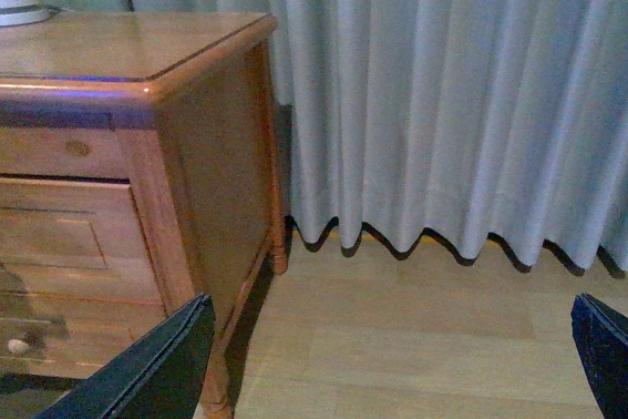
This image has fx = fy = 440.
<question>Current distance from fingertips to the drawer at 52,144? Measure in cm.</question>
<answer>42.0</answer>
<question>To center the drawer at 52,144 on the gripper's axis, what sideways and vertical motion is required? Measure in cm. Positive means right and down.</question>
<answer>(-28.5, 7.7)</answer>
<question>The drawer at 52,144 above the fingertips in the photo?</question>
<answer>yes</answer>
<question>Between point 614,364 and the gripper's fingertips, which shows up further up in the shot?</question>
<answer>the gripper's fingertips</answer>
